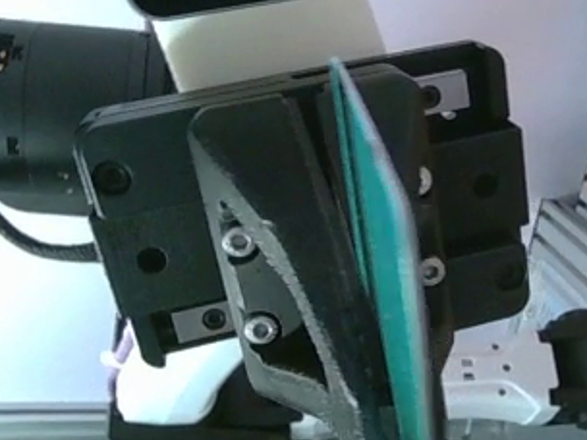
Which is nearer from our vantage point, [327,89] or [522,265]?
[327,89]

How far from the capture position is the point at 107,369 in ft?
2.75

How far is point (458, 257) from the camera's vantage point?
0.594 feet

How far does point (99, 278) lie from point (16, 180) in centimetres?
56.2

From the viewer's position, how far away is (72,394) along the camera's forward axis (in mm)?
850

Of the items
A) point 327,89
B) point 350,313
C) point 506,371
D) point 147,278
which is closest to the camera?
point 350,313

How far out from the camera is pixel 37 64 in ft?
0.79

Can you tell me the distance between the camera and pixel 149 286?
0.18 m

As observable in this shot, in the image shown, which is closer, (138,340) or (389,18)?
(138,340)

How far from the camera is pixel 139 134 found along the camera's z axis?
0.16 m

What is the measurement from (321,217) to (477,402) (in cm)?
44.8

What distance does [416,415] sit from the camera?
95mm

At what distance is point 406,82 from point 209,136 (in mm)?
41

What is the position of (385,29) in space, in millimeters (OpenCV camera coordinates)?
(93, -191, 757)

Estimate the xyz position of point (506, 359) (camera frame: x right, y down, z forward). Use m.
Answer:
(0.158, 0.104, 0.549)

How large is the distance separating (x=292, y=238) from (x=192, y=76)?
65 mm

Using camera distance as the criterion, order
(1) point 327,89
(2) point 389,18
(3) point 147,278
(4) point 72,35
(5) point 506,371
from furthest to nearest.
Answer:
(2) point 389,18
(5) point 506,371
(4) point 72,35
(3) point 147,278
(1) point 327,89

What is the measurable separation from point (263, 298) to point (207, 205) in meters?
0.02

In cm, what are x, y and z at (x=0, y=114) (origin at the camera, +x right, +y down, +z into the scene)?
(-8.4, -3.1, 23.6)

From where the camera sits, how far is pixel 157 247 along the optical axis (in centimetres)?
17.8

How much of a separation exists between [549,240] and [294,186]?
0.77 meters

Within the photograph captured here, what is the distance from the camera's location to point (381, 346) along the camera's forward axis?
107mm
